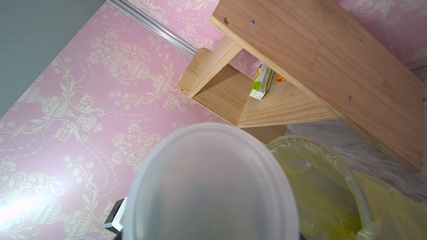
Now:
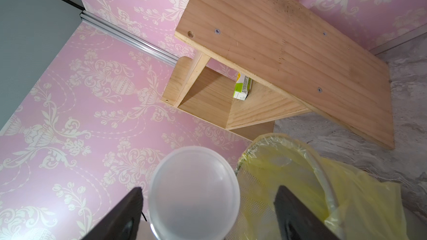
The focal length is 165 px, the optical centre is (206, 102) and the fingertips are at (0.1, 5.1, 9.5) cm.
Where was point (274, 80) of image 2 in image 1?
[305, 80]
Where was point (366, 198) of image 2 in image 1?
[400, 216]
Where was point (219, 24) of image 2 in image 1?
[256, 15]
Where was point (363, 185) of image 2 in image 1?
[393, 202]
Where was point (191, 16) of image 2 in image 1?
[229, 3]
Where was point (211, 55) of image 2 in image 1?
[244, 45]
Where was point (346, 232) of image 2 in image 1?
out of view
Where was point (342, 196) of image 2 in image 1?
[377, 210]
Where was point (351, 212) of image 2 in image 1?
[387, 228]
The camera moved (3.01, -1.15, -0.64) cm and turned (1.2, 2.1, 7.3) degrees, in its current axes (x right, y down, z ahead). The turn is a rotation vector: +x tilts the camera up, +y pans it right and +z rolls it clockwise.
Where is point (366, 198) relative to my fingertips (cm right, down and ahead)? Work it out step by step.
In image 1: (400, 216)
Lens distortion: small
With the camera's turn undone = (400, 216) rotated by (-1.2, -2.1, -7.3) degrees = (401, 192)
Disparity in x = 401 - 366 = 35 px
Pixels from centre = 401 - 206 = 195 px
Depth = (focal length × move right - pixels from centre × move ahead) / disparity = (165 × 3.01 - 195 × (-0.64)) / 35 = (496.65 - (-124.8)) / 35 = 621.45 / 35 = 17.8 cm
Right of the camera ≈ 17.3 cm
Down from the camera ≈ 9.8 cm
From the fingertips = (right, down, depth) - fingertips = (17.3, 9.8, 17.8) - (0.1, 5.1, 9.5) = (17.2, 4.7, 8.3) cm
Would the fingertips close on that exact spot? no
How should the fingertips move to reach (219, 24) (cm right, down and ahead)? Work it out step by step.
In image 1: (256, 15)
Lens distortion: small
With the camera's turn undone = (256, 15) rotated by (-1.2, -2.1, -7.3) degrees = (238, 15)
Disparity in x = 238 - 219 = 19 px
Pixels from centre = 238 - 206 = 32 px
Depth = (focal length × move right - pixels from centre × move ahead) / disparity = (165 × 3.01 - 32 × (-0.64)) / 19 = (496.65 - (-20.48)) / 19 = 517.13 / 19 = 27.2 cm
Right of the camera ≈ 2.1 cm
Down from the camera ≈ -12.0 cm
From the fingertips = (right, down, depth) - fingertips = (2.1, -12.0, 27.2) - (0.1, 5.1, 9.5) = (2.0, -17.1, 17.7) cm
Would the fingertips close on that exact spot? no
